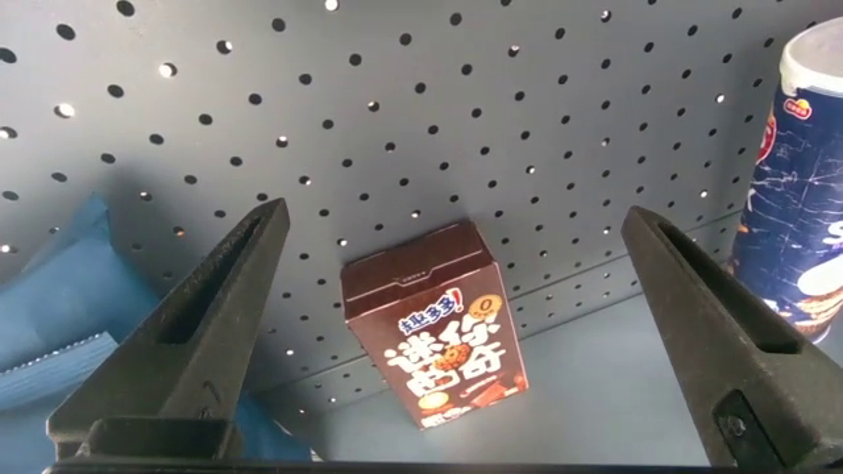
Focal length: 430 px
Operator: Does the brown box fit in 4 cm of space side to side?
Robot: No.
